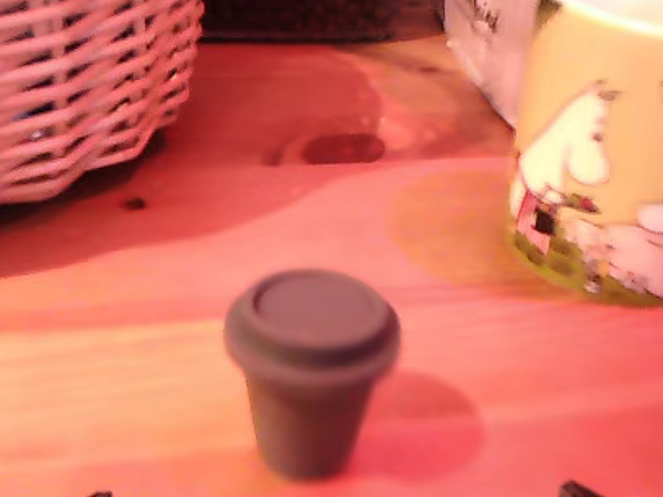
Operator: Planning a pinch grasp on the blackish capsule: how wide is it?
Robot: 3.2 centimetres
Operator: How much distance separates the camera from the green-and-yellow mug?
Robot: 18.6 centimetres
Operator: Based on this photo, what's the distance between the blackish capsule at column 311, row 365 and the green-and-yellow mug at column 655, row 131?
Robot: 11.7 centimetres
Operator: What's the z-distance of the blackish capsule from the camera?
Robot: 13.4 centimetres
